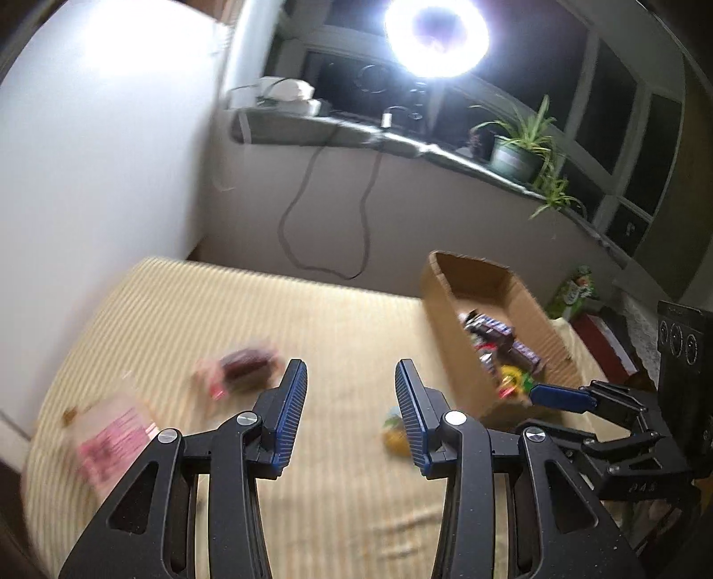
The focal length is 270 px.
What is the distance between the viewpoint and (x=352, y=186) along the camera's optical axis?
1.885 feet

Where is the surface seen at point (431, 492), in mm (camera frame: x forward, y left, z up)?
(183, -68, -168)

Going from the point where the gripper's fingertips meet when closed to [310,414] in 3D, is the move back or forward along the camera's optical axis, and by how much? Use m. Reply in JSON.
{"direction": "forward", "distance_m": 0.093}

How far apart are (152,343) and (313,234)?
470 mm

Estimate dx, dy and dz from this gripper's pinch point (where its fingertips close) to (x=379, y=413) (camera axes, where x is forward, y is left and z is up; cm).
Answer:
(11.0, -2.6, -7.5)

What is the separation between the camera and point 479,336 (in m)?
0.346

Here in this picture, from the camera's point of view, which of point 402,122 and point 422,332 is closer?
point 422,332

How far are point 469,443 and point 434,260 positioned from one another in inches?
12.92

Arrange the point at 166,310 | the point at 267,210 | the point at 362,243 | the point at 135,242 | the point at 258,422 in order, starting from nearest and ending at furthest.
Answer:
the point at 258,422
the point at 166,310
the point at 135,242
the point at 267,210
the point at 362,243

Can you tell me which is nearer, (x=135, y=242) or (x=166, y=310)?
(x=166, y=310)

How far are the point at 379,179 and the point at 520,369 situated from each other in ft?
1.555

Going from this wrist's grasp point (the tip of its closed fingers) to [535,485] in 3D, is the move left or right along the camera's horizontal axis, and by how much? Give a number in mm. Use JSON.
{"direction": "right", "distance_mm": 46}

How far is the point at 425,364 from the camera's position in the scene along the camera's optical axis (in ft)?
0.995

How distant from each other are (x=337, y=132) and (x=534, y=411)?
23.16 inches

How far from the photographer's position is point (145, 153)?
10.98 inches

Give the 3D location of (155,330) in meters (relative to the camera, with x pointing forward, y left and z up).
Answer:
(0.236, 0.209, -0.037)

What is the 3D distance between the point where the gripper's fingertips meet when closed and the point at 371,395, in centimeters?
14.0

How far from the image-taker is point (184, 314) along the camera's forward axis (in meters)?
0.265

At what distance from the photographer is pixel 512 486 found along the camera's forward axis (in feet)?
0.188

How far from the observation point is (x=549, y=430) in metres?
0.115

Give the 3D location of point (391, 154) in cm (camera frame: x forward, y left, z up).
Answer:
(53.6, -8.7, 30.8)

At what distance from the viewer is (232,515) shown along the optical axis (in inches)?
1.63

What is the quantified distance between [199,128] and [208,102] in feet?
0.200

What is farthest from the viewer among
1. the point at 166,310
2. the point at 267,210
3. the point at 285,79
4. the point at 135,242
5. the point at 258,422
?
the point at 267,210

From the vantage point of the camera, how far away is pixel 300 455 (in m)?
0.191

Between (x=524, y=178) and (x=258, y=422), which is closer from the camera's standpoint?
(x=258, y=422)

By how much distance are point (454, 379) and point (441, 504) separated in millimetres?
140
